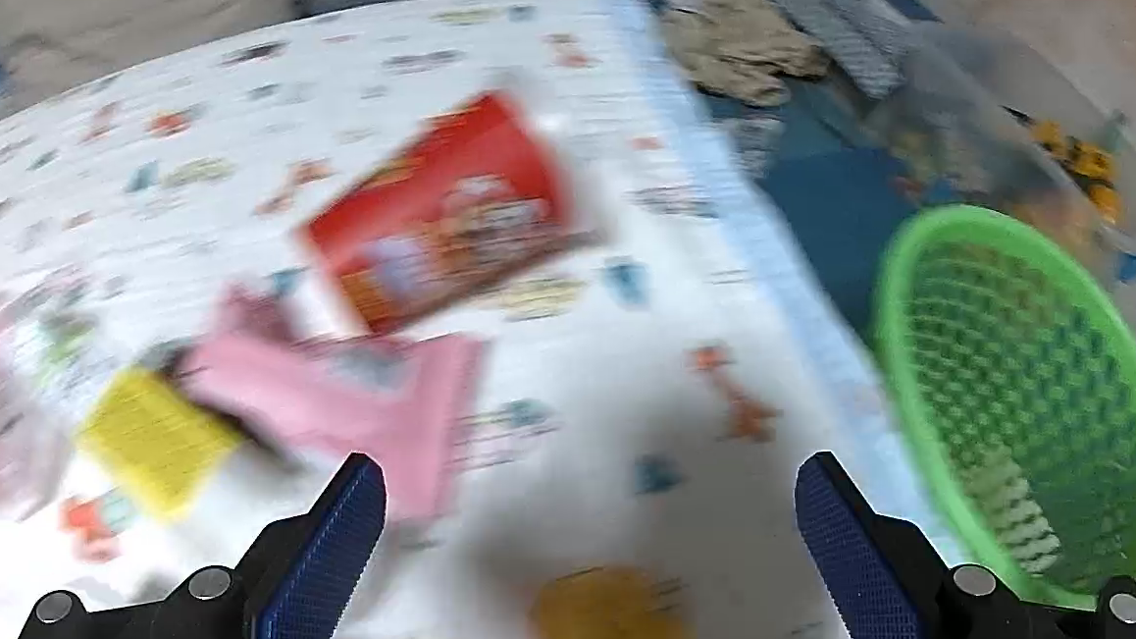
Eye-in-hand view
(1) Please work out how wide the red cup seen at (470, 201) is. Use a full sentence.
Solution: Width-wise, the red cup seen at (470, 201) comes in at 6.6 cm.
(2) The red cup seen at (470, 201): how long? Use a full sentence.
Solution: In real life, the red cup seen at (470, 201) is about 10.3 cm long.
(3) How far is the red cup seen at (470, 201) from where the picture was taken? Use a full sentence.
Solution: From where the picture was taken, the red cup seen at (470, 201) is about 23.2 cm away.
